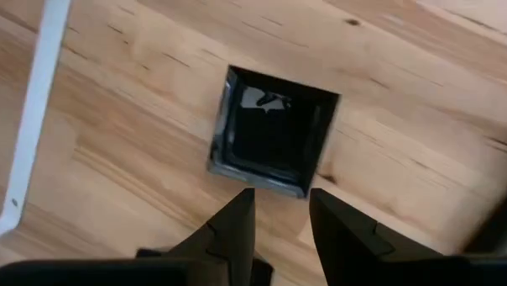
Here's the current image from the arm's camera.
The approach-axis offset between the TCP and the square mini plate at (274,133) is 63mm.
